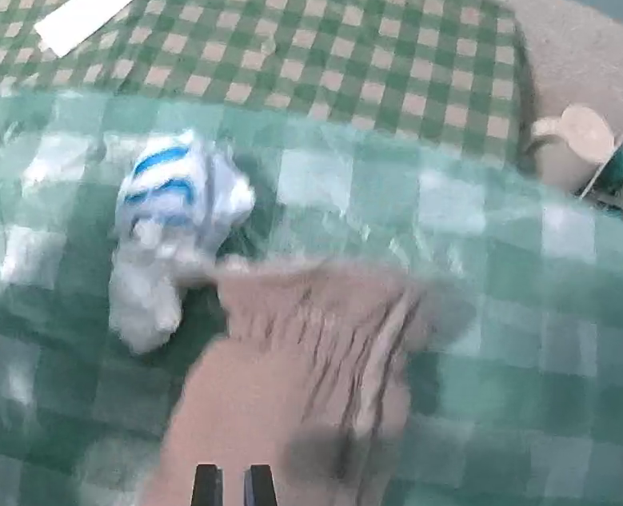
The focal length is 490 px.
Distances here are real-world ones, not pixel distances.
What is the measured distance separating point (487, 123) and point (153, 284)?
1.911 feet

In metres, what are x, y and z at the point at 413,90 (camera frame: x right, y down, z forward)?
(0.148, -0.233, 0.667)

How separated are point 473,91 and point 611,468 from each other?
0.572m

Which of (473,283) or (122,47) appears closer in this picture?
(473,283)

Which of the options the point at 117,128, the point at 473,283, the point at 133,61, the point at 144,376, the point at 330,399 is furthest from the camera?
the point at 133,61

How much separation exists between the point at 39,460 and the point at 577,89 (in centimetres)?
103.0

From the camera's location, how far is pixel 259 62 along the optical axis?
0.674m

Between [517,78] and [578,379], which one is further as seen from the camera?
[517,78]

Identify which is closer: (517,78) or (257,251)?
(257,251)

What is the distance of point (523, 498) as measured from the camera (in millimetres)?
198

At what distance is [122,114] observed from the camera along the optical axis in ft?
0.830

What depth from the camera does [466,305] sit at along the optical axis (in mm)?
226

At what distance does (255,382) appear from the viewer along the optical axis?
6.99 inches

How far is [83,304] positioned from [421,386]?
0.163 metres

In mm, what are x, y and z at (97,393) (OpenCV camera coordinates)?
(-99, 63, 206)

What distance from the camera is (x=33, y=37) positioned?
70.5cm

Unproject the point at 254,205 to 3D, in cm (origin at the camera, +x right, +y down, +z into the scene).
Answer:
(-2.7, -2.3, 23.8)

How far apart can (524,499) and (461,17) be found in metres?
0.717

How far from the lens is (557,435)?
20.8 centimetres

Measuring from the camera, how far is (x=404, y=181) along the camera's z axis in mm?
245

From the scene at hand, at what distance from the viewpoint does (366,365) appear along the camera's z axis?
0.618ft

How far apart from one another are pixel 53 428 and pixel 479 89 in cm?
67.2

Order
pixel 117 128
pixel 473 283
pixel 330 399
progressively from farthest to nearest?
1. pixel 117 128
2. pixel 473 283
3. pixel 330 399
